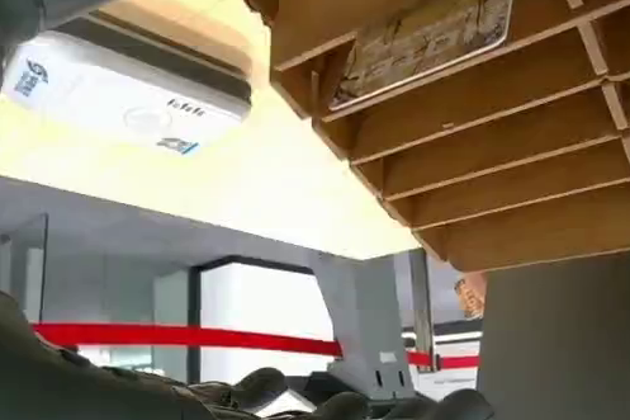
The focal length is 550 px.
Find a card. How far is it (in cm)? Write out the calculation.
Pixel: (426, 33)
Edges: (341, 73), (512, 0)
Span in the image = sqrt((512 - 341)**2 + (73 - 0)**2) = 186 px
True span ~ 5.4 cm
Distance = focal length * true span / span in the image = 550 * 5.4 / 186 = 16.0 cm
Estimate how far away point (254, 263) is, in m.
3.748
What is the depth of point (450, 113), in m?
0.213
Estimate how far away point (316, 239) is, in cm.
74.2
